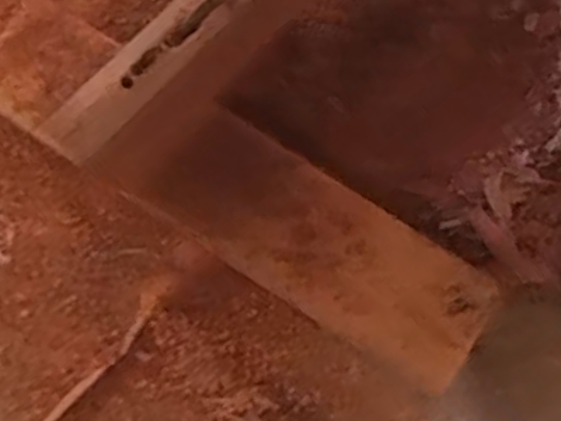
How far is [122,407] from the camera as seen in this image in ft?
1.710

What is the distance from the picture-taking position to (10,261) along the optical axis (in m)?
0.526

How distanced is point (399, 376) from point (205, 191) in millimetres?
175

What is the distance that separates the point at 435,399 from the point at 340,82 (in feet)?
0.728

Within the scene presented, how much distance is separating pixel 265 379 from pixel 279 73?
0.205 metres

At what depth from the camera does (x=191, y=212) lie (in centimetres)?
52.6

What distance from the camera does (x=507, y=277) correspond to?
1.759 ft

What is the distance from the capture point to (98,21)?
1.821ft

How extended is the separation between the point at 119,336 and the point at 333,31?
25.4cm

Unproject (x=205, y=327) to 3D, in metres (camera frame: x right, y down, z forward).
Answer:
(-0.049, 0.076, 0.528)

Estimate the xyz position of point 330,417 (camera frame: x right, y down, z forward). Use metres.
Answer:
(0.032, 0.132, 0.526)

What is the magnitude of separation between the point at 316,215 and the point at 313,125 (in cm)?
7.0

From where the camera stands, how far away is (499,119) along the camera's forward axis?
0.565 m

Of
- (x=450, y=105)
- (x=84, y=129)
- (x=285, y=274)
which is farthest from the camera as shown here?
(x=450, y=105)

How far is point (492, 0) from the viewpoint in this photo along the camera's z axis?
58.4cm

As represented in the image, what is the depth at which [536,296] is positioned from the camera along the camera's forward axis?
53.8 centimetres

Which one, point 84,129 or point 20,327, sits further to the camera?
point 20,327

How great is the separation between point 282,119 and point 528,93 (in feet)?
0.573

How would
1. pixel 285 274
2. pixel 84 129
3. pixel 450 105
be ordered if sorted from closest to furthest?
pixel 84 129, pixel 285 274, pixel 450 105

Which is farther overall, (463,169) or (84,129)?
(463,169)

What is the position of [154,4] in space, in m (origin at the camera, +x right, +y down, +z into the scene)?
(-0.088, -0.145, 0.558)

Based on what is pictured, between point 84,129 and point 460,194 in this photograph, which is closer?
point 84,129

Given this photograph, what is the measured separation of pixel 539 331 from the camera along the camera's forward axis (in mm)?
541
